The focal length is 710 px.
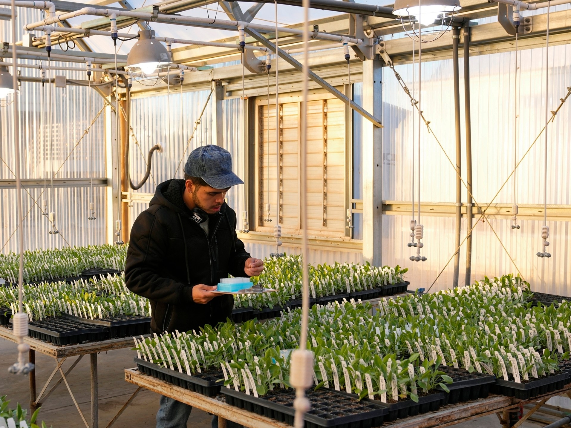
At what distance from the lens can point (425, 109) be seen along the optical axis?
6.12 meters

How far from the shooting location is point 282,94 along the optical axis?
301 inches

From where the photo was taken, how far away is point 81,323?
14.0 feet

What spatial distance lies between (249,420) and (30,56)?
6085mm

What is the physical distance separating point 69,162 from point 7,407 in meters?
7.28

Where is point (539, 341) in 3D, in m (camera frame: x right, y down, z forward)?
(1.17, 0.59, 3.28)

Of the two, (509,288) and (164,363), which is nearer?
(164,363)

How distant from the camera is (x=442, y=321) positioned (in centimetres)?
357

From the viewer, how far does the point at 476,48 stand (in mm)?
5693

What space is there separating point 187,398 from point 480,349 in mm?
1247

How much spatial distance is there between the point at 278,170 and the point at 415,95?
137cm

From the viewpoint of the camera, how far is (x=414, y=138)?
6.16 metres

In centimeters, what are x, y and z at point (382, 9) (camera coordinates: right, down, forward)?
(70, -148, 517)

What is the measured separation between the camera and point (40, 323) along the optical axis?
428 centimetres

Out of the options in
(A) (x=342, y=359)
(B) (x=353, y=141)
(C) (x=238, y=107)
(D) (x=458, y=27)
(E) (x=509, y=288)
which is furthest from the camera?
(C) (x=238, y=107)

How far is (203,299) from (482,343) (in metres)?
1.23

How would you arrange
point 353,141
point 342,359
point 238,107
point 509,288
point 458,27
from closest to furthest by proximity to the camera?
point 342,359 → point 509,288 → point 458,27 → point 353,141 → point 238,107

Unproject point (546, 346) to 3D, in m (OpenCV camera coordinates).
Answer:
(1.22, 0.62, 3.32)

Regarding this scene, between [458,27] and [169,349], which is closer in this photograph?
[169,349]

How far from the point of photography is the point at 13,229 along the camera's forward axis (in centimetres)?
904

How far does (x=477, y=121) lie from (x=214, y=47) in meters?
3.47

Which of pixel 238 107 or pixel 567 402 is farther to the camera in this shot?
pixel 238 107

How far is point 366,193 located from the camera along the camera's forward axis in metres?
6.52
